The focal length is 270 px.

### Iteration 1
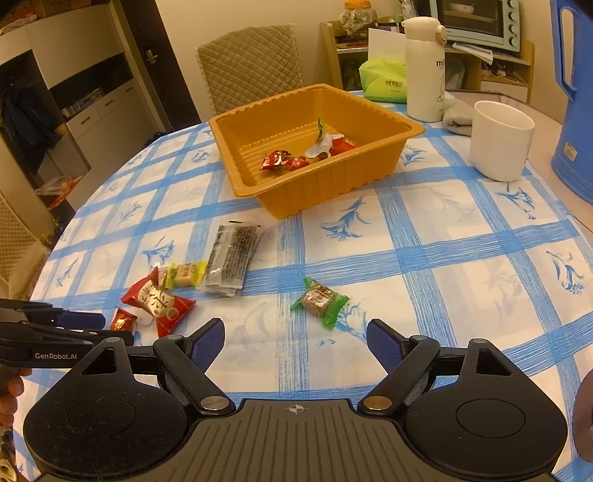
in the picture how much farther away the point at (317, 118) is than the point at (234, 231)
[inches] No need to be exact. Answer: 7

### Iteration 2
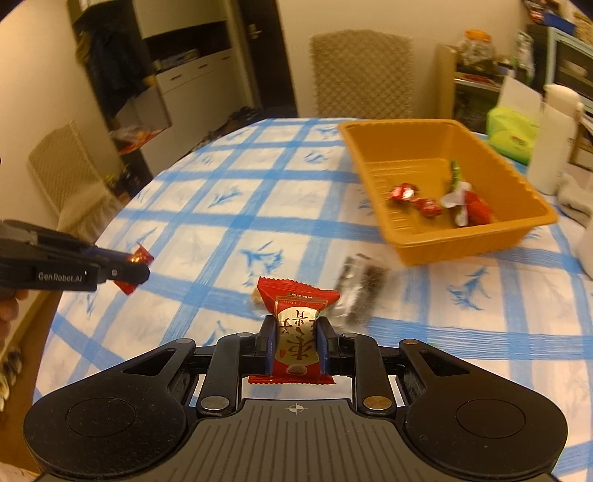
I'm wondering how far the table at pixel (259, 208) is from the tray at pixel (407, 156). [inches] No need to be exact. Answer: 10
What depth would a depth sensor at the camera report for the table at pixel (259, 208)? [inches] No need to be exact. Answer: 15
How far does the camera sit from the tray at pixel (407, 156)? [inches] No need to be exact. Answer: 16
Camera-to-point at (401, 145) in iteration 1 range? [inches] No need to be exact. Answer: 11
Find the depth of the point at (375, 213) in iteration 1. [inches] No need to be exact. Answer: 11
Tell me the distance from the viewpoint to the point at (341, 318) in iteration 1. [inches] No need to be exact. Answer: 9
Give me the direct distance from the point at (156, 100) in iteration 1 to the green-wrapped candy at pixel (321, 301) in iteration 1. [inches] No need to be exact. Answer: 138
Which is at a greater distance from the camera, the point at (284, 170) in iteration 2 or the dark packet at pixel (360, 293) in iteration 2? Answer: point at (284, 170) in iteration 2
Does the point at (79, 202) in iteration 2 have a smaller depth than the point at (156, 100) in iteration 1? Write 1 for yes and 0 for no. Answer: 1
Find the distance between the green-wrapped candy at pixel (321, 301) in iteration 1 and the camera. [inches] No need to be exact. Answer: 8
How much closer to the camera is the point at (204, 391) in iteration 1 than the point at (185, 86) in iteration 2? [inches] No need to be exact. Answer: 78
